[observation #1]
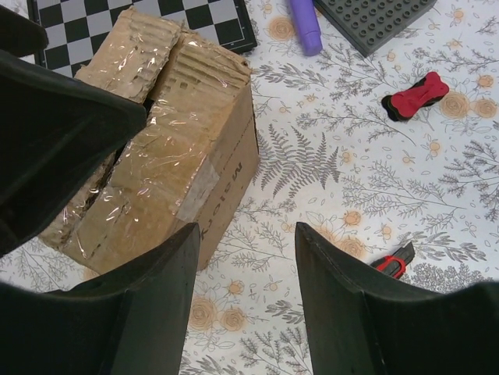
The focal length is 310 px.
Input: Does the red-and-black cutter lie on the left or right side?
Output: right
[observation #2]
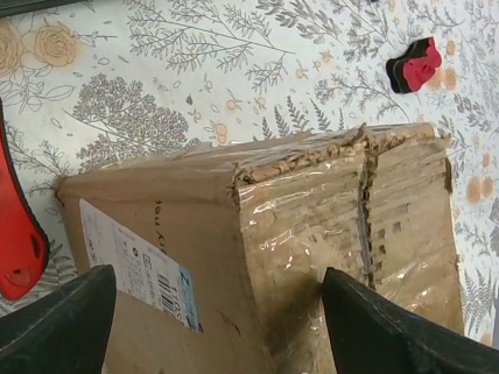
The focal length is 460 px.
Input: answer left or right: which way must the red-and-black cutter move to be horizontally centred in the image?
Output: right
